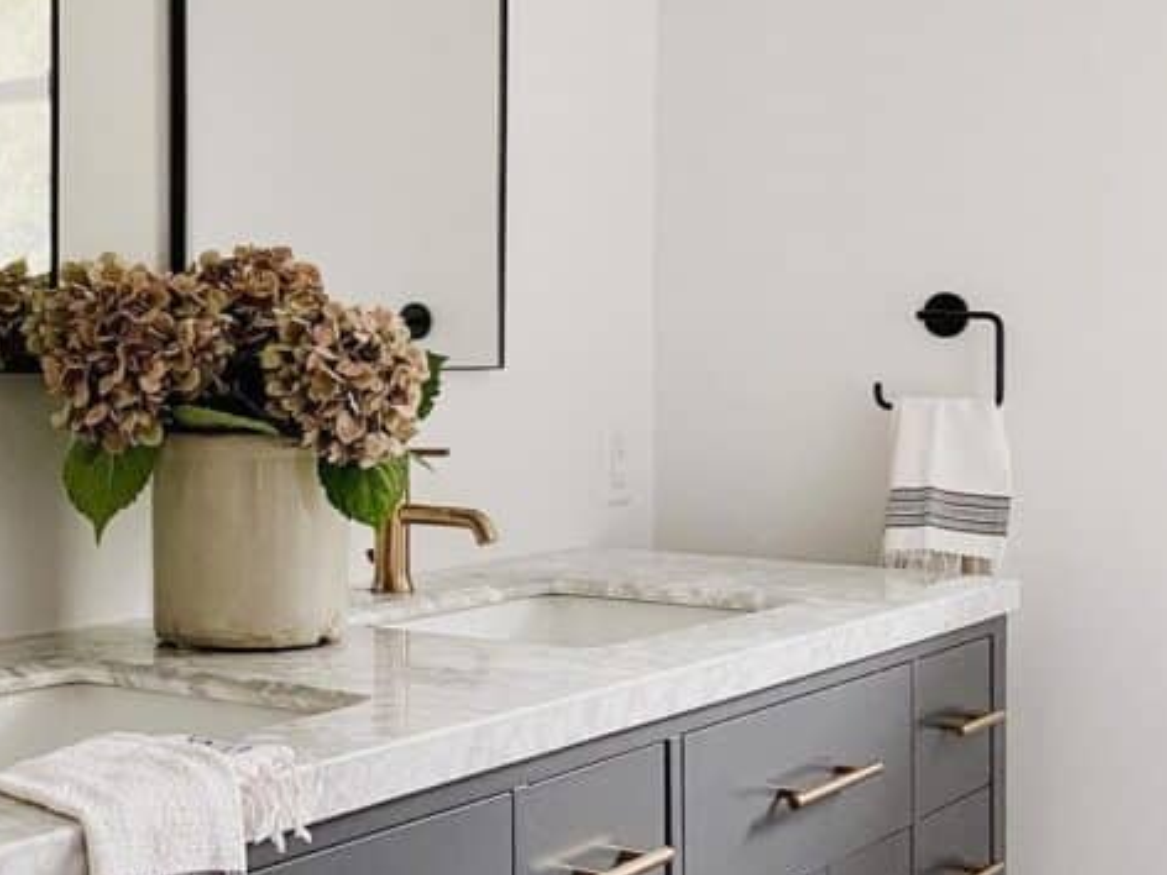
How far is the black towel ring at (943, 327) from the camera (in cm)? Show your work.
Edge pixels: (872, 387), (1006, 387)
Actual span ~ 17.7 cm
Span in the image = 1006 - 872 = 134 px
Focal length ~ 2010 px
Depth = focal length * actual span / span in the image = 2010 * 17.7 / 134 = 265.5 cm
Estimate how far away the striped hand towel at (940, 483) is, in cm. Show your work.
Edge pixels: (948, 397), (948, 567)
Actual span ~ 21.8 cm
Span in the image = 567 - 397 = 170 px
Depth = focal length * actual span / span in the image = 2010 * 21.8 / 170 = 257.8 cm
